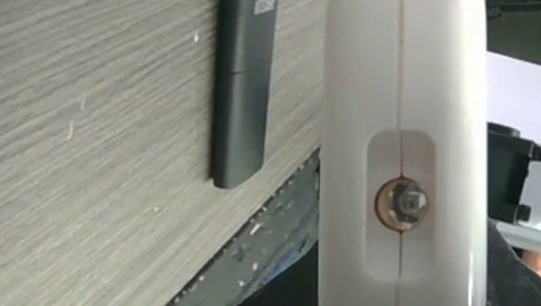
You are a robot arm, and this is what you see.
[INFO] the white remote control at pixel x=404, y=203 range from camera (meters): 0.073
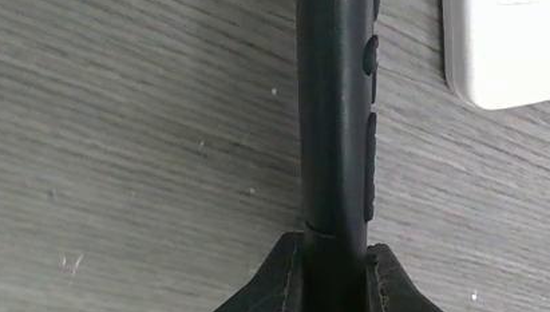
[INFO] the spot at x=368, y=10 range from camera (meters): 0.098
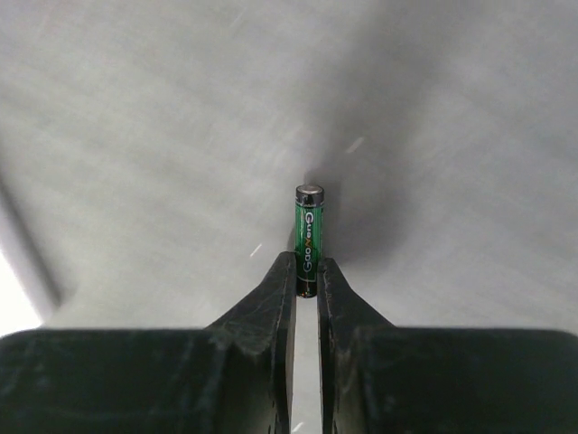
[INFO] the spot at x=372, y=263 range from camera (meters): 0.148
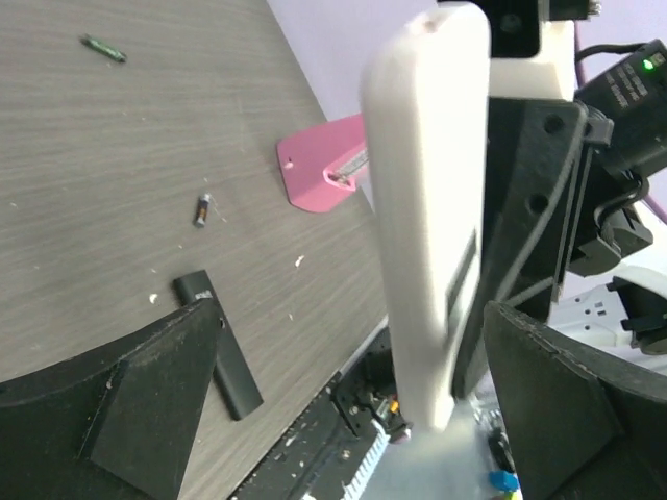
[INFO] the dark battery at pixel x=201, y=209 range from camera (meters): 0.509
